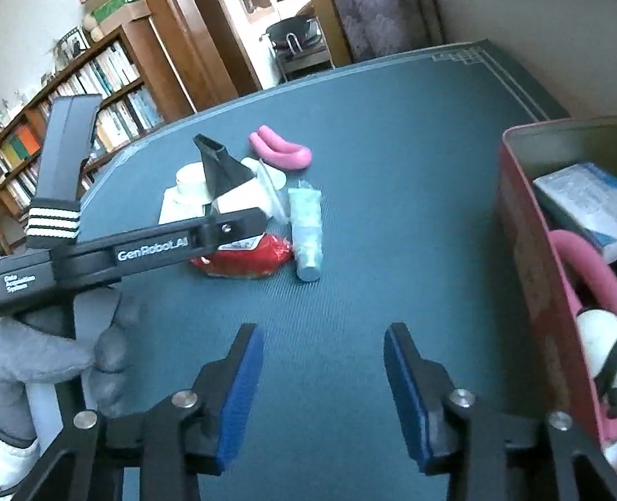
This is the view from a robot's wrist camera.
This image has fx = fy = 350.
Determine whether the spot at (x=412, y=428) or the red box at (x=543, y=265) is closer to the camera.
the spot at (x=412, y=428)

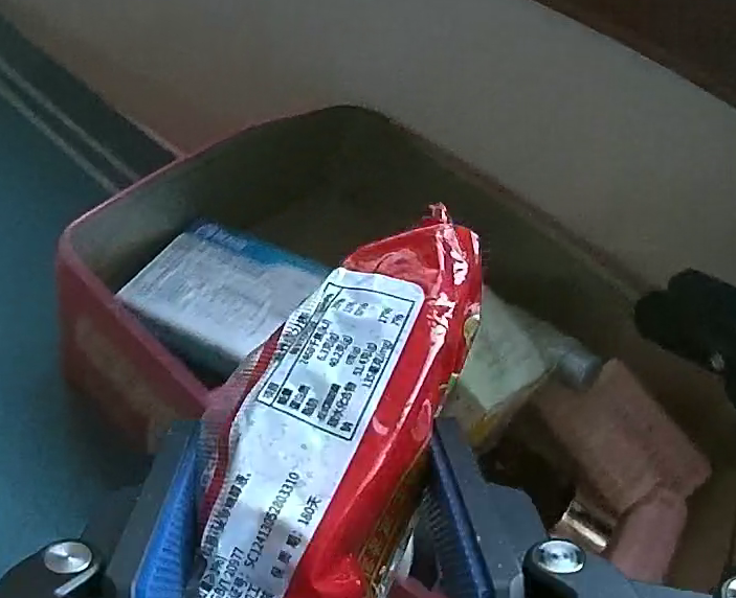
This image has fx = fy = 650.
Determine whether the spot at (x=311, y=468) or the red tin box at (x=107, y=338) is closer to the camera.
the spot at (x=311, y=468)

